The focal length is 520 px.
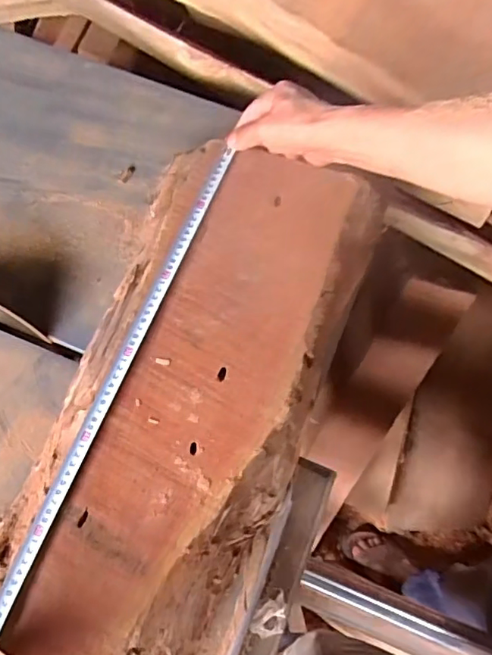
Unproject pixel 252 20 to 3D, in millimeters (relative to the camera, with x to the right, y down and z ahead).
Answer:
(-7, -447, 888)

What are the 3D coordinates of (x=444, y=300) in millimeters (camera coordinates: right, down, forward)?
(315, -29, 980)

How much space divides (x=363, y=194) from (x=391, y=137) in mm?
141

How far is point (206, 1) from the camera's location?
0.917 metres

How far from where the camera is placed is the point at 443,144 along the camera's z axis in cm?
50.7

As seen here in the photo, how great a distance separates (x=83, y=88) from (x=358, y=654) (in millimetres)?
853

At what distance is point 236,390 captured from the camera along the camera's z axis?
54.0cm

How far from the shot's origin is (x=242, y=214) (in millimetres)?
635

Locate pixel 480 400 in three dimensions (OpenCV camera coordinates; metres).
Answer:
(0.500, 0.183, 1.282)

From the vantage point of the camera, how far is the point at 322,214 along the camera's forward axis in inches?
25.81

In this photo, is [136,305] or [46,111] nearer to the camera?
[136,305]

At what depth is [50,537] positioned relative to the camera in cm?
43.3

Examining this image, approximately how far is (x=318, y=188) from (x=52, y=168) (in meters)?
0.331

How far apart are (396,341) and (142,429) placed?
61.3 centimetres

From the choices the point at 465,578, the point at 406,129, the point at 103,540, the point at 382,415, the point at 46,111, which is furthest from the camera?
the point at 382,415

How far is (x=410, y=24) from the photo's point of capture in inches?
34.17

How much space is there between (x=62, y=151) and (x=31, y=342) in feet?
0.895

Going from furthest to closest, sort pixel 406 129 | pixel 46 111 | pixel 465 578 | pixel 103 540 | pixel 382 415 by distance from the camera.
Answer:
pixel 382 415
pixel 465 578
pixel 46 111
pixel 406 129
pixel 103 540

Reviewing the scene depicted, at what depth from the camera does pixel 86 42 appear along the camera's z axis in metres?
1.254

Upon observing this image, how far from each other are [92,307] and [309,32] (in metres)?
0.555

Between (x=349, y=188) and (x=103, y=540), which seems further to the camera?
(x=349, y=188)

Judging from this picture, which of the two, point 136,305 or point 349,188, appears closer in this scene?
point 136,305

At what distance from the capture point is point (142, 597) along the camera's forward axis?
1.405 ft
